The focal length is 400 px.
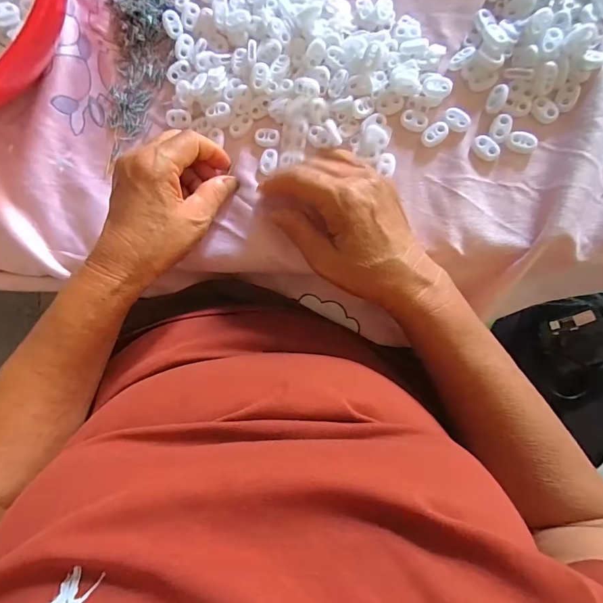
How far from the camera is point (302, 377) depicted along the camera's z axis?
0.25 metres

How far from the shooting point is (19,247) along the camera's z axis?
14.45 inches

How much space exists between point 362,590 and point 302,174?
23.4 cm

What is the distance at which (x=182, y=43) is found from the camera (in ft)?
1.14

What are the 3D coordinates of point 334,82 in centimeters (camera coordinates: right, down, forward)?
(2.7, -17.9, 32.4)

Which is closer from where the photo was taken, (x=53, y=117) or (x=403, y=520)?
(x=403, y=520)

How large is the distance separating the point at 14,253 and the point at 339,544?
0.38 m

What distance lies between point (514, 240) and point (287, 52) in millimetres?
239

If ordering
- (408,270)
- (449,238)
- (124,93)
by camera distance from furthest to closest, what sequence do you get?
(124,93)
(449,238)
(408,270)

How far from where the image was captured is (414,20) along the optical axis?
1.065 ft

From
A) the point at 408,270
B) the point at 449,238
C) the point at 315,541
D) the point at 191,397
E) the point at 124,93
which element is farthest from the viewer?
the point at 124,93

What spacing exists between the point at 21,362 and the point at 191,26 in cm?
31.2

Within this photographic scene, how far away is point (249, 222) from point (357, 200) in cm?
11.1

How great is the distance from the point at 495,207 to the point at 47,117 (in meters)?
0.41

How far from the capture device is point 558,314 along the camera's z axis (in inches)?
21.02

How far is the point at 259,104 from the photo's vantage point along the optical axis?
1.104 feet

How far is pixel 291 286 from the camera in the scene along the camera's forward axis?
376 millimetres

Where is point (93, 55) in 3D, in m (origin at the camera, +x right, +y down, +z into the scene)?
(-0.194, -0.229, 0.370)

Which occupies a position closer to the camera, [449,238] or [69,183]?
[449,238]

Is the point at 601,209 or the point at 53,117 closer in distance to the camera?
the point at 601,209

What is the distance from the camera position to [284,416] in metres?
0.23

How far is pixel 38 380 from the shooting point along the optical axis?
0.27m

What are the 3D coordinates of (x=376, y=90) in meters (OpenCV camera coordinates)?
(0.061, -0.171, 0.321)
